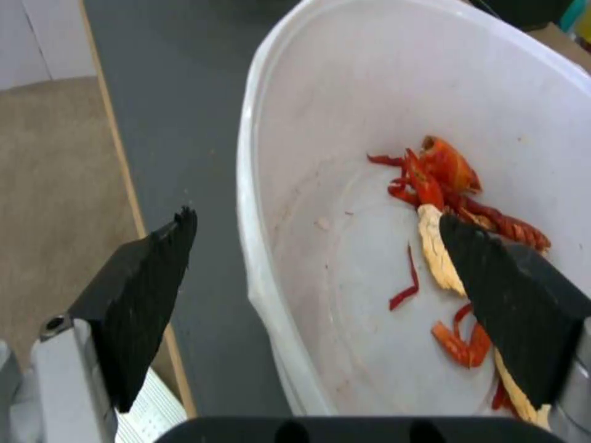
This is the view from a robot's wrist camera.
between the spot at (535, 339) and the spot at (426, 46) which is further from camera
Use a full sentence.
Between the spot at (535, 339) and the spot at (426, 46), the more distant from the lens is the spot at (426, 46).
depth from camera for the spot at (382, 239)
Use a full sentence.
The distance between the lens and the spot at (382, 239) is 21.3 cm.
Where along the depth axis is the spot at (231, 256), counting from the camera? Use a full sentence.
The spot at (231, 256) is at a depth of 19.4 cm.
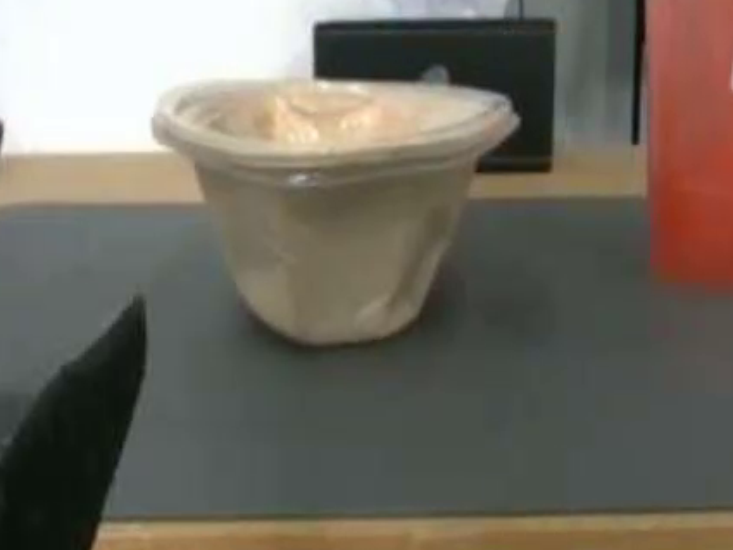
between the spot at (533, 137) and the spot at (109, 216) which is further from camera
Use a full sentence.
Between the spot at (533, 137) and the spot at (109, 216), the more distant from the lens is the spot at (533, 137).
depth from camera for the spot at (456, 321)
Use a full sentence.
The distance between the lens and the spot at (456, 321) is 37.8 cm.
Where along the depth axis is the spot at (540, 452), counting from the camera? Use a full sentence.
The spot at (540, 452) is at a depth of 26.7 cm.
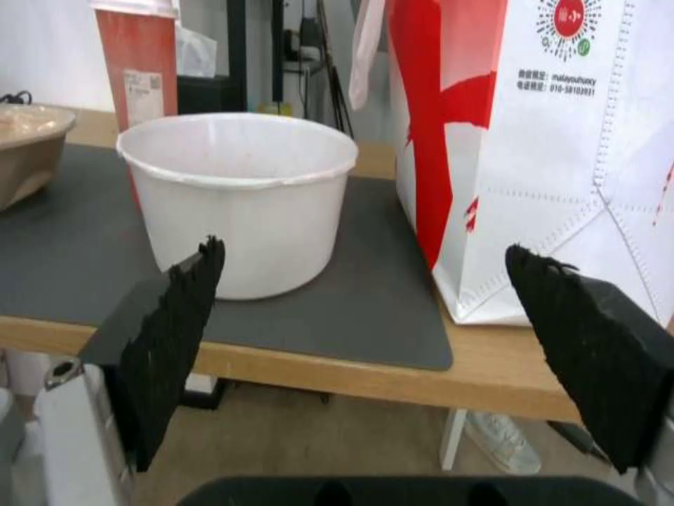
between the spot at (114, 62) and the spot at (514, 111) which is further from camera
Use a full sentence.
Between the spot at (114, 62) and the spot at (514, 111), the more distant from the lens is the spot at (114, 62).
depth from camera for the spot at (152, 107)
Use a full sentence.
The distance between the lens and the spot at (152, 107) is 39.9 cm.
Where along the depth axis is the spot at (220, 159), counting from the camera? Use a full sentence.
The spot at (220, 159) is at a depth of 44.8 cm.
